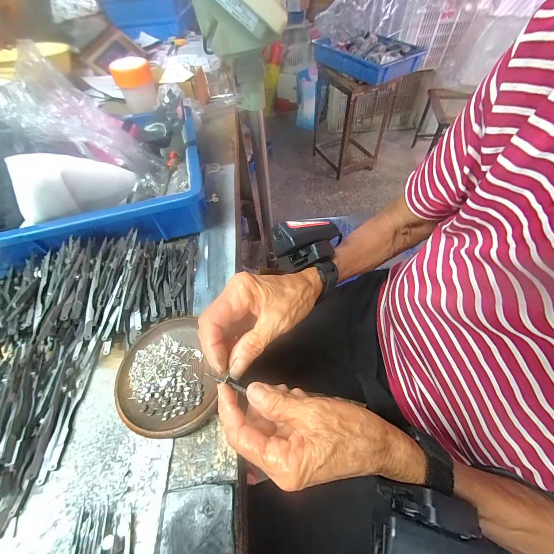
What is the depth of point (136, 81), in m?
0.482
